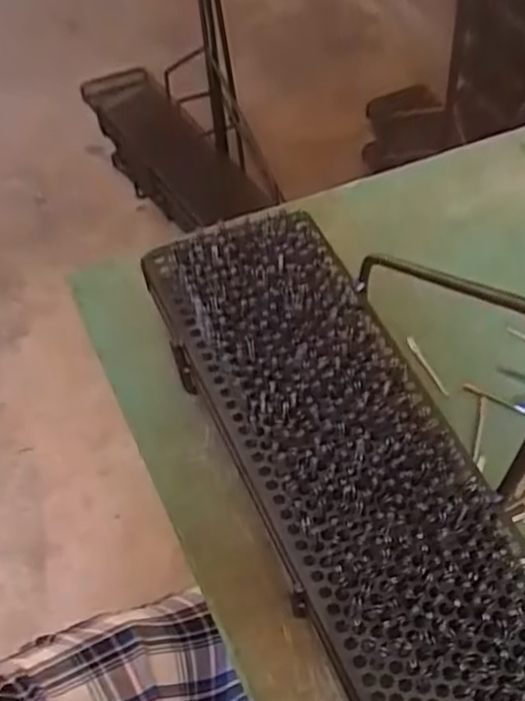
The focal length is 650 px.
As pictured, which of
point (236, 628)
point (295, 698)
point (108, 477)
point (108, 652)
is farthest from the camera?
point (108, 477)

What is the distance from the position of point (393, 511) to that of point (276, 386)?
0.124 m

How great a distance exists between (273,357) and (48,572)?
862 mm

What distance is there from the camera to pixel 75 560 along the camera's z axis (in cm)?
115.1

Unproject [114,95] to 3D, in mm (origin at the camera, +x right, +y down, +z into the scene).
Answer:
(-309, -525, 1698)

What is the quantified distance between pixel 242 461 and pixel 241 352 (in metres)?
0.081

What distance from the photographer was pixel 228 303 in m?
0.515

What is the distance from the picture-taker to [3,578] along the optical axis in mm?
1123

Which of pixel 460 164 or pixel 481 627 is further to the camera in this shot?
pixel 460 164

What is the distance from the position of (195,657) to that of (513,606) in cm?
28.0

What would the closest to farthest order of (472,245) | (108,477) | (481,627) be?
1. (481,627)
2. (472,245)
3. (108,477)

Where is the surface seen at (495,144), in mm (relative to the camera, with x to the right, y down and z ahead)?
(250, -207, 735)

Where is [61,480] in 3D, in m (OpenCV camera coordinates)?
(-0.371, 0.252, 1.246)

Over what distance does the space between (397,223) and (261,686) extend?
18.21 inches

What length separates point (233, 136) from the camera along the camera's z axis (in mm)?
1619

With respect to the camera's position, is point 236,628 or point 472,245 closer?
point 236,628

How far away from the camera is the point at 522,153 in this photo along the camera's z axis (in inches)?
28.44

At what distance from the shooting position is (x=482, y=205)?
0.654 m

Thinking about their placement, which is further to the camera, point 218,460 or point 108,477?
point 108,477

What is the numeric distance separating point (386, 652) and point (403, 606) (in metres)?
0.029

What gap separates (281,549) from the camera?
1.301 ft

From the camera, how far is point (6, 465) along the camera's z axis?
4.214 feet

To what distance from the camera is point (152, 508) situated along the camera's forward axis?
3.921 feet
